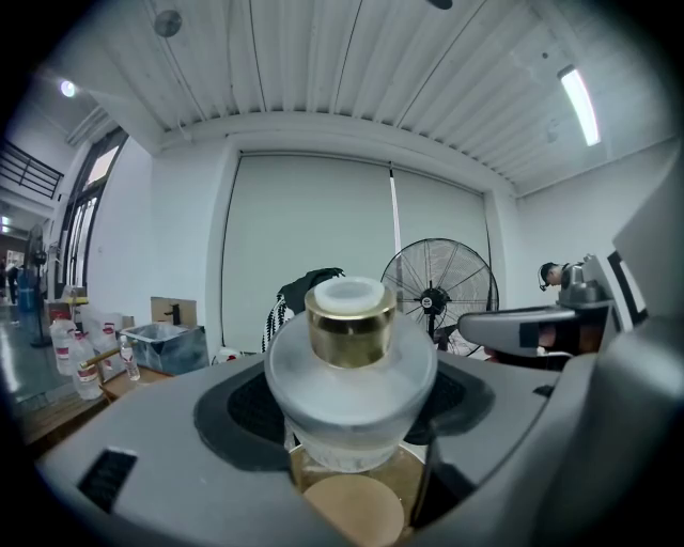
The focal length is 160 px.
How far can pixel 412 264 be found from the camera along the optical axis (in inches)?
37.12

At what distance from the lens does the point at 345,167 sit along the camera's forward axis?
5.126ft

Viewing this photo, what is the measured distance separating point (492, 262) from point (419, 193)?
1547mm

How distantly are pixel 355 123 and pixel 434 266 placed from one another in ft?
5.362

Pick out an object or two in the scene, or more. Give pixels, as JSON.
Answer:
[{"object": "small container", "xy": [350, 368]}]

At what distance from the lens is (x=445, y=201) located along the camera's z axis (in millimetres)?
1785

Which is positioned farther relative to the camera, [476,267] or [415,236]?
[415,236]

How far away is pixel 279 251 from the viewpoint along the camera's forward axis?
139.1 cm

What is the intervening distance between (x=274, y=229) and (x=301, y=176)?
0.617 m

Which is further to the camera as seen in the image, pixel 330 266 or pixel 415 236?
pixel 415 236

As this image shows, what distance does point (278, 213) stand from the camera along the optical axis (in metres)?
1.408

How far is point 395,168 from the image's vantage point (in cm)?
166.9

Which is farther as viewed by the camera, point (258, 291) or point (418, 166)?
point (418, 166)

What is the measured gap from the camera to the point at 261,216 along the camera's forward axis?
4.521 feet

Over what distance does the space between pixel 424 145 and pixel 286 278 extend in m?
2.119

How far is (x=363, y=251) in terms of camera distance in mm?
1530

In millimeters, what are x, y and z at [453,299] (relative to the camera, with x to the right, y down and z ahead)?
(668, 165, 860)

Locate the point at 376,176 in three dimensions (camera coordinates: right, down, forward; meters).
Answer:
(0.371, -1.068, 1.620)
